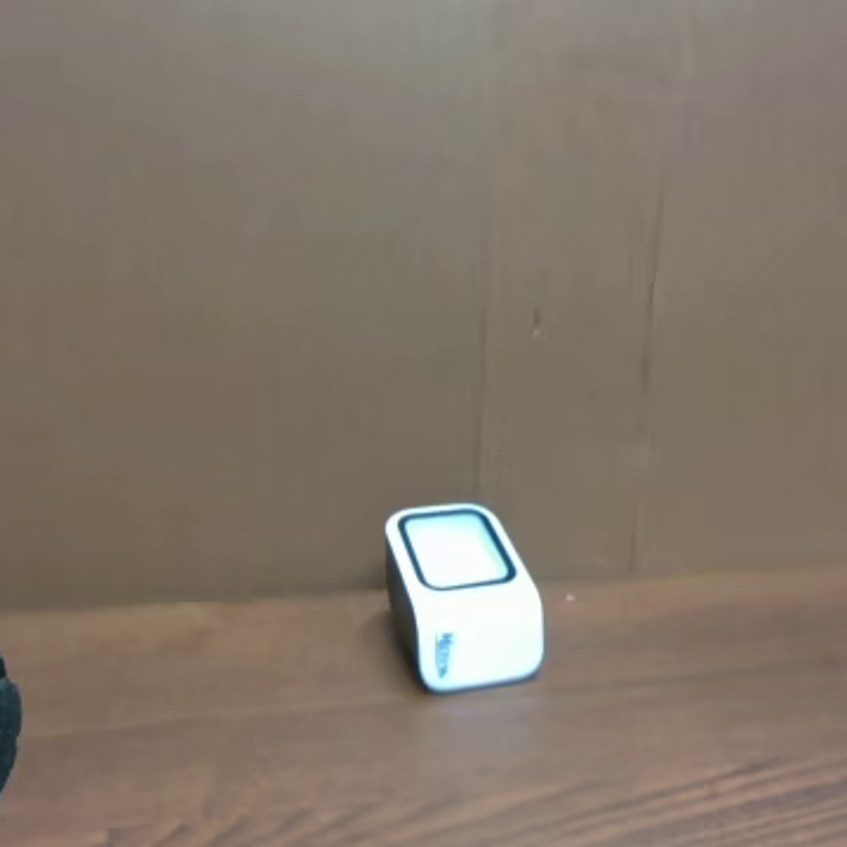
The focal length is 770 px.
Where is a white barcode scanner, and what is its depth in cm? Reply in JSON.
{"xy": [467, 610], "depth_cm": 50.9}
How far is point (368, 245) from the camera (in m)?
0.600
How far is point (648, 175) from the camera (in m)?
0.614
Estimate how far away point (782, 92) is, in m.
0.612
